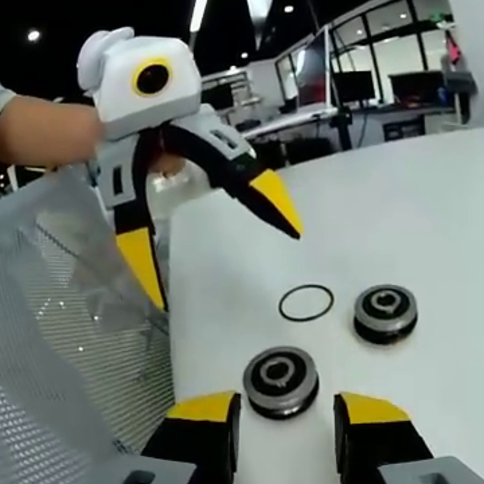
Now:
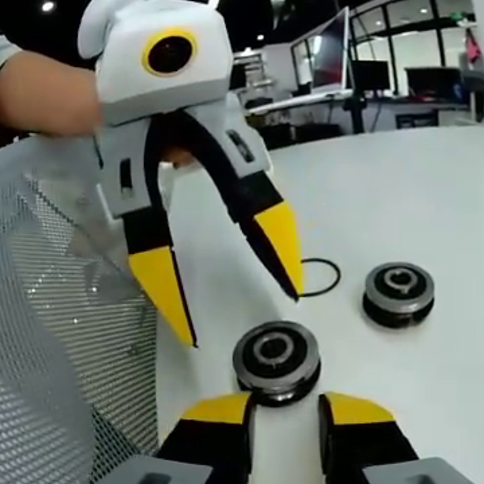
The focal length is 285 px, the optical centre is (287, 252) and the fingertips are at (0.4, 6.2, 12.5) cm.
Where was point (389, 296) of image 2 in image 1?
[376, 317]
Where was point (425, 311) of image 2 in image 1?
[410, 327]
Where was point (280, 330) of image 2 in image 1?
[282, 354]
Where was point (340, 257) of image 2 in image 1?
[333, 281]
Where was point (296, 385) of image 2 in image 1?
[300, 400]
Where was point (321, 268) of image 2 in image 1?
[316, 293]
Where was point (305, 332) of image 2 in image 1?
[304, 355]
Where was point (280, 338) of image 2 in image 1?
[282, 361]
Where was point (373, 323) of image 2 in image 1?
[364, 341]
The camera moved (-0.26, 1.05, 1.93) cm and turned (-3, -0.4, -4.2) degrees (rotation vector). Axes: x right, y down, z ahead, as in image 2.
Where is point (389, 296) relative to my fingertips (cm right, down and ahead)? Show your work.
Same point in image 1: (376, 317)
Lens distortion: small
With the camera's turn undone = (376, 317) rotated by (3, 0.4, 4.2) degrees = (373, 308)
Disparity in x = 373 − 389 = -16 px
Pixels from centre = 373 − 287 = 86 px
Depth = (focal length × move right − pixels from centre × move ahead) / disparity = (285 × (-0.26) − 86 × 1.93) / (-16) = (-74.1 − 165.98) / (-16) = -240.08 / (-16) = 15.0 cm
Right of the camera ≈ 5.6 cm
Down from the camera ≈ 2.4 cm
From the fingertips = (right, down, depth) − fingertips = (5.6, 2.4, 15.0) − (0.4, 6.2, 12.5) = (5.2, -3.8, 2.5) cm
Would closing now pinch that exact spot? no
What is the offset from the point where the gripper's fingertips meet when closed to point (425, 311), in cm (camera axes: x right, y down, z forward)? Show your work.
Same point in image 1: (410, 327)
Lens distortion: too large to triangulate
Depth by eye ≈ 14.1 cm
Right of the camera ≈ 7.5 cm
Down from the camera ≈ 3.2 cm
From the fingertips = (right, down, depth) − fingertips = (7.5, 3.2, 14.1) − (0.4, 6.2, 12.5) = (7.1, -3.0, 1.6) cm
Would closing now pinch that exact spot? no
